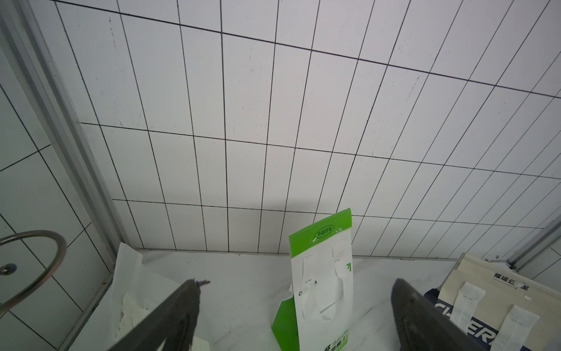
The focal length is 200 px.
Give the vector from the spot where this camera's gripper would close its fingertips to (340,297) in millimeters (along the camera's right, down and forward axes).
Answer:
(85, 141, 239)

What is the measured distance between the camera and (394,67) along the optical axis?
0.323 m

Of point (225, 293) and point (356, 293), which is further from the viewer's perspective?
point (356, 293)

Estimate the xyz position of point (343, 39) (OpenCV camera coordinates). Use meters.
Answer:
(0.079, -0.193, 0.295)

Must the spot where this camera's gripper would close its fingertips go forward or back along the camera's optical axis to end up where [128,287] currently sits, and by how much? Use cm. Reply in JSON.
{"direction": "forward", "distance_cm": 10.9}

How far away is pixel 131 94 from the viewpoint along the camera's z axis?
12.24 inches

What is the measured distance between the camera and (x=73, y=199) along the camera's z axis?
0.365m

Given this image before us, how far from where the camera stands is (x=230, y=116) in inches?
13.47

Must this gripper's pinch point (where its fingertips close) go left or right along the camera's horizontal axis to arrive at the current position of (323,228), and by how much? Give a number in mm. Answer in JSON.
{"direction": "right", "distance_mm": 48}

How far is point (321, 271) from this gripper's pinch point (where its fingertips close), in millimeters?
226

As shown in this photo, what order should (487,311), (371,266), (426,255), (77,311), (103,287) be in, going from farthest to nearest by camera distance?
(426,255)
(371,266)
(103,287)
(77,311)
(487,311)

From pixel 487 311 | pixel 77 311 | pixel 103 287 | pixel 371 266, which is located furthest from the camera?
pixel 371 266

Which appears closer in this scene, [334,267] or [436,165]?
[334,267]

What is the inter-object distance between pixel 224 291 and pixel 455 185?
1.918 feet

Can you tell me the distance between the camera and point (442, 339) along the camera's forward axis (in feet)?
0.205

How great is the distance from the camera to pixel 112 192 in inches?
15.85

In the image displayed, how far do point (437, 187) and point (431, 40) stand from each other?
1.000ft

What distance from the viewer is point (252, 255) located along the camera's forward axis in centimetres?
51.6

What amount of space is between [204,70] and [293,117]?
156 millimetres

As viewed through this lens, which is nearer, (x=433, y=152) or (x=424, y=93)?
(x=424, y=93)

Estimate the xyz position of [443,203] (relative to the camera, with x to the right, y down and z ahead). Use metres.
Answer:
(0.389, 0.063, 0.500)

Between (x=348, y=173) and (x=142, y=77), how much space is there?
0.398 metres

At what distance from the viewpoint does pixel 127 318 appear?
0.184m

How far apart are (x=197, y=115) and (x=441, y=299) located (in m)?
0.495

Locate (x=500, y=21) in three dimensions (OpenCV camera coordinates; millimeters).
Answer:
(320, -222, 300)

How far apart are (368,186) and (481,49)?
284 millimetres

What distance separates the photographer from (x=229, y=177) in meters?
0.407
